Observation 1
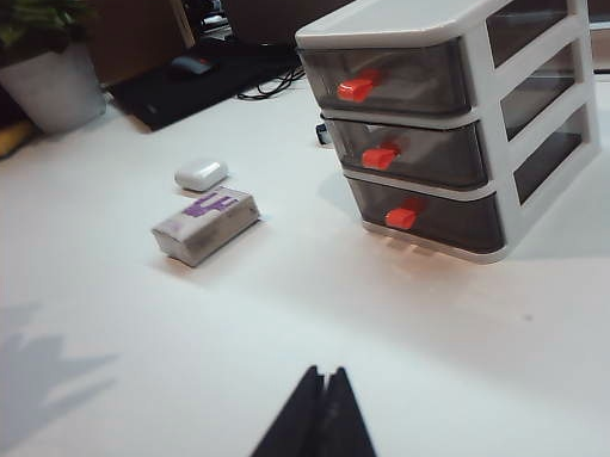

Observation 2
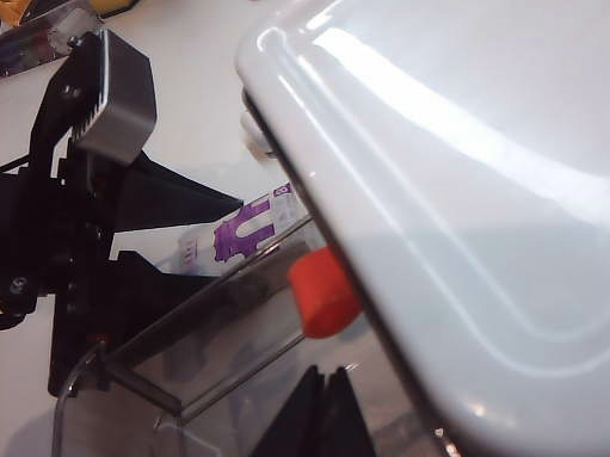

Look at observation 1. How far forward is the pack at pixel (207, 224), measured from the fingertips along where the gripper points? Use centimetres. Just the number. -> 28.9
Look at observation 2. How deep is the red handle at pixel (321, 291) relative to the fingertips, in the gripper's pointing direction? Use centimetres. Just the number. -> 1.1
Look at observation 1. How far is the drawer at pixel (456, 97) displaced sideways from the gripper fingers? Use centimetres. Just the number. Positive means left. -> -4.6
